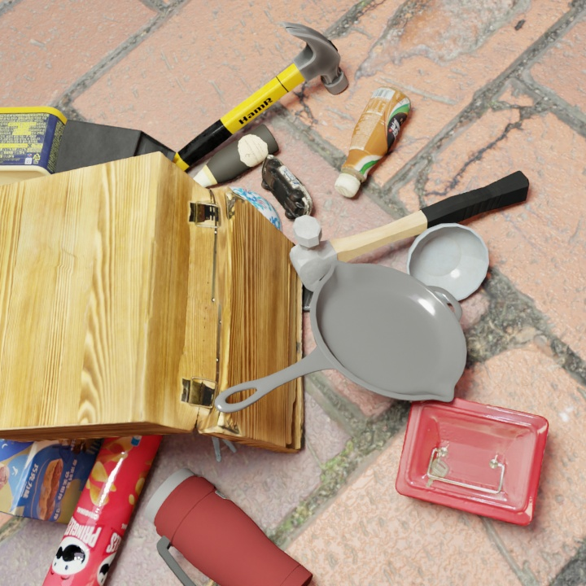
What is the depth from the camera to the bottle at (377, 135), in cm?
105.1
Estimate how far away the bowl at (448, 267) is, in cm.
96.0
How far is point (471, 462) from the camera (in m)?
0.816
